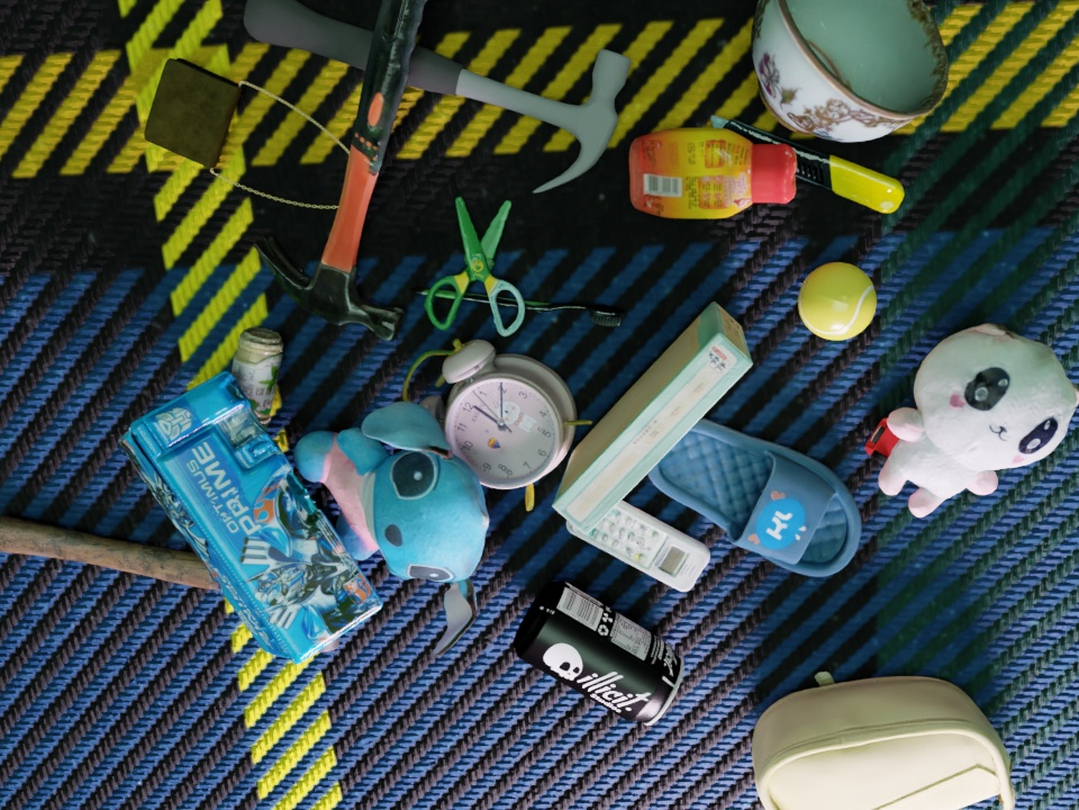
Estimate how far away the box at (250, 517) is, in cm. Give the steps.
Edge pixels: (171, 402), (333, 646)
True span across the line of sight ≈ 25.8 cm
Span in pixels = √((333 − 171)² + (646 − 402)²) = 293 px
Focal length ≈ 1030 px
Distance = focal length × true span ÷ span in pixels = 1030 × 25.8 ÷ 293 = 90.7 cm
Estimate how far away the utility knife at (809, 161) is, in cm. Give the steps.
Edge pixels: (711, 123), (902, 202)
True span across the line of sight ≈ 17.2 cm
Span in pixels = √((902 − 711)² + (202 − 123)²) = 207 px
Distance = focal length × true span ÷ span in pixels = 1030 × 17.2 ÷ 207 = 85.6 cm
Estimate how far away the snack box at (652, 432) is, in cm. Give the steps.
Edge pixels: (740, 326), (560, 513)
True span across the line of sight ≈ 21.7 cm
Span in pixels = √((740 − 560)² + (513 − 326)²) = 260 px
Distance = focal length × true span ÷ span in pixels = 1030 × 21.7 ÷ 260 = 86.0 cm
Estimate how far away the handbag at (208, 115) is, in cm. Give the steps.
Edge pixels: (143, 130), (337, 207)
True span across the line of sight ≈ 17.6 cm
Span in pixels = √((337 − 143)² + (207 − 130)²) = 209 px
Distance = focal length × true span ÷ span in pixels = 1030 × 17.6 ÷ 209 = 86.7 cm
